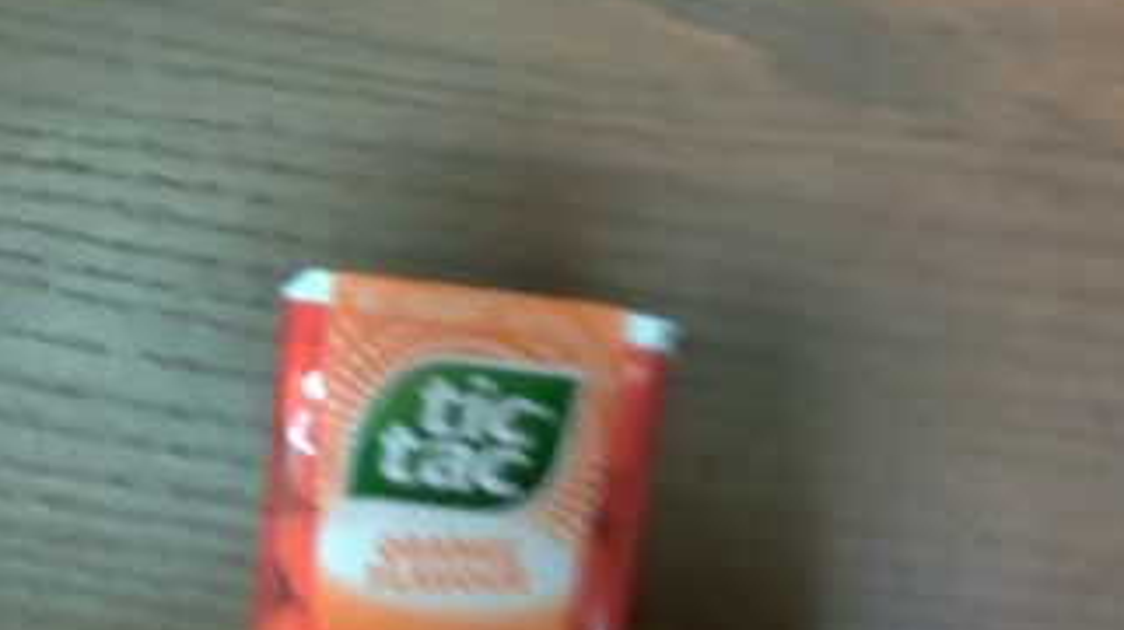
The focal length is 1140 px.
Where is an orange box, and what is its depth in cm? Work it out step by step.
Location: (470, 397)
Endpoints: (257, 583), (626, 623)
Span in pixels = sqrt((626 - 257)^2 + (623 - 583)^2) = 371 px
Physical span: about 3.7 cm
Depth = focal length * physical span / span in pixels = 1140 * 3.7 / 371 = 11.4 cm
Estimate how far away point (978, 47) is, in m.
0.13
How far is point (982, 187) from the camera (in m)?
0.13
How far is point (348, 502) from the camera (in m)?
0.11
